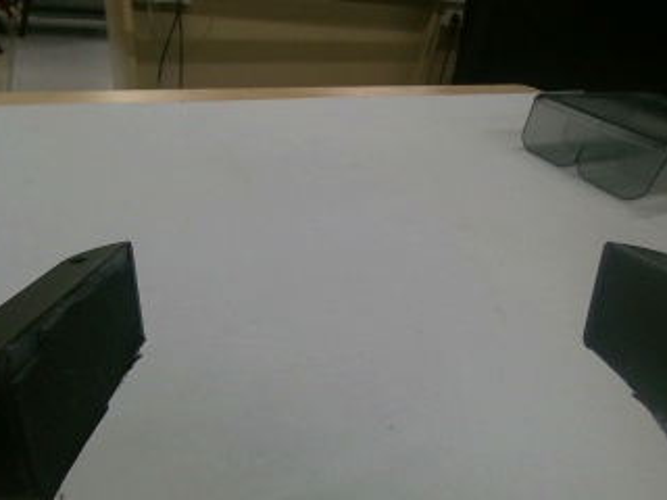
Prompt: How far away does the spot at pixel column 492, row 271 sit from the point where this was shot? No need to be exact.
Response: Depth: 25 centimeters.

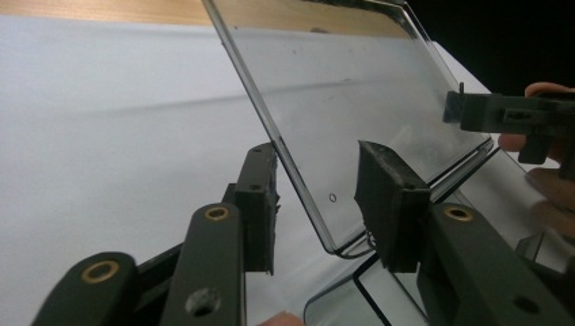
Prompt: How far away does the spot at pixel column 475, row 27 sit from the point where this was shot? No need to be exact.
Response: Depth: 81 centimeters.

